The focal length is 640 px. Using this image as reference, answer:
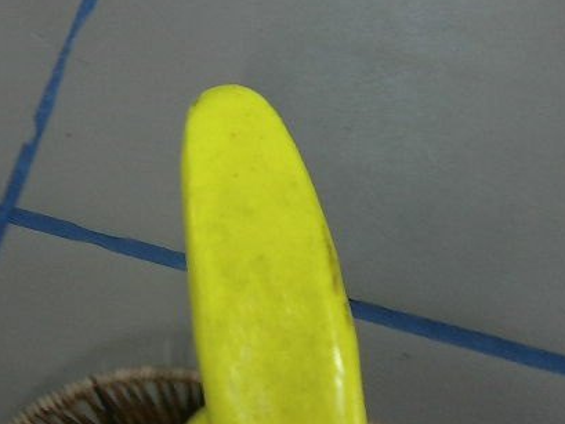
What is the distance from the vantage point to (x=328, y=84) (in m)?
0.391

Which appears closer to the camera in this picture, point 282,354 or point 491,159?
point 282,354

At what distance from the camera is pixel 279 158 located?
0.156 metres

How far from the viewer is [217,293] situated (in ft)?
0.441

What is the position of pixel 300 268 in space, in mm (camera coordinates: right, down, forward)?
(4, 12, 137)

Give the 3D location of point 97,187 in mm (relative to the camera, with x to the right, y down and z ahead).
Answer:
(-111, -15, 376)

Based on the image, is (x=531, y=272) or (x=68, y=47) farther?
(x=68, y=47)

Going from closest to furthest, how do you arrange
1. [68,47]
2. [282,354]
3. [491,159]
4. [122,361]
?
[282,354] → [122,361] → [491,159] → [68,47]

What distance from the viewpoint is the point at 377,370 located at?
344mm

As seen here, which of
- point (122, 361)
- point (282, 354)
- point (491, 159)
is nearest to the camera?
point (282, 354)

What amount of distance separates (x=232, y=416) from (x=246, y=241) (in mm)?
37

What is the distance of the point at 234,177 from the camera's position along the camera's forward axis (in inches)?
5.90

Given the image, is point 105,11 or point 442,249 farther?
point 105,11

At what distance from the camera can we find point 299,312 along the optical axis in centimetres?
13.2

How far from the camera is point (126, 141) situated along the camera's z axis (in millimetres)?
384

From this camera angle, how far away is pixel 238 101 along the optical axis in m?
0.167

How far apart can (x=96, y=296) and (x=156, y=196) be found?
0.067 metres

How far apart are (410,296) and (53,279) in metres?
0.202

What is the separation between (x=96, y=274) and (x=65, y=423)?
0.286 feet

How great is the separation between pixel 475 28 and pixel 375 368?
0.216m

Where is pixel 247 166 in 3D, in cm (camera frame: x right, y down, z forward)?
(-0.8, -1.1, 15.2)

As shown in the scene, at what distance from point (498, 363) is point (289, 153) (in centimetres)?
23.5

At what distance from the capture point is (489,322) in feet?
1.148
